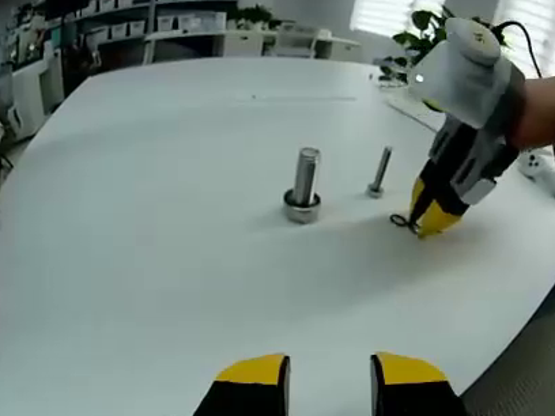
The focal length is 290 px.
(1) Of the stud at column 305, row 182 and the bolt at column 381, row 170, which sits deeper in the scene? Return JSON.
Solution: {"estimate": "bolt"}
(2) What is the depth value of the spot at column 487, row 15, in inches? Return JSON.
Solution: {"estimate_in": 64.6}
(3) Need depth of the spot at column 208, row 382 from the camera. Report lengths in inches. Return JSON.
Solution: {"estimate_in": 5.9}
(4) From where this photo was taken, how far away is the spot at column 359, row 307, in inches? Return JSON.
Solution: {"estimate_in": 7.9}
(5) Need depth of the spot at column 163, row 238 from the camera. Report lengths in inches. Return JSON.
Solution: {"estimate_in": 9.6}
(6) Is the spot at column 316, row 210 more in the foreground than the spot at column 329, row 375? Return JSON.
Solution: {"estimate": false}
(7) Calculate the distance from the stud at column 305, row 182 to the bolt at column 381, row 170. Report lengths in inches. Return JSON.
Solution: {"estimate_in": 4.0}
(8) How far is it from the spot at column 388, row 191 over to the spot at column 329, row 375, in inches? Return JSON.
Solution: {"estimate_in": 9.5}
